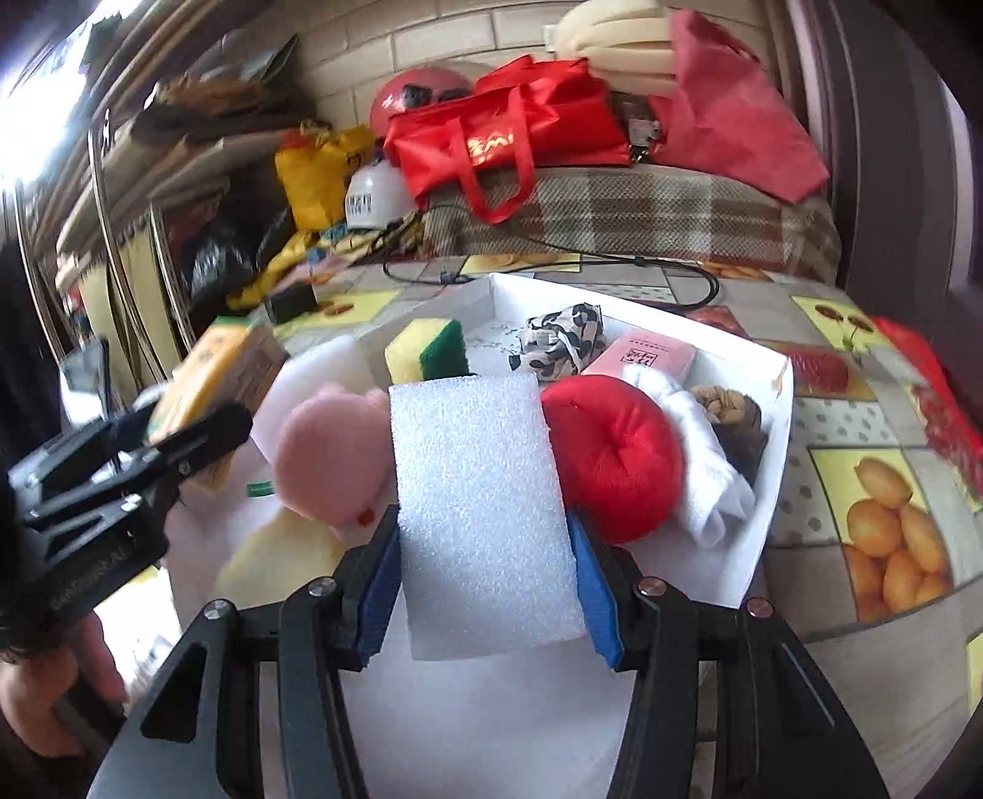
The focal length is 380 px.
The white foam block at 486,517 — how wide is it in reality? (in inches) The true width of the white foam block at 486,517 is 2.0 in.
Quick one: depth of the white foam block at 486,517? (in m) Relative to the camera, the white foam block at 486,517 sits at a depth of 0.109 m.
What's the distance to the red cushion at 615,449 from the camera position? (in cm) The estimated depth of the red cushion at 615,449 from the camera is 14.0 cm.
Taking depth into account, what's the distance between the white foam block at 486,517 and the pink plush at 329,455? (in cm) The distance of the white foam block at 486,517 from the pink plush at 329,455 is about 7.4 cm.
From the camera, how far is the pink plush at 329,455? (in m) The depth of the pink plush at 329,455 is 0.144 m.
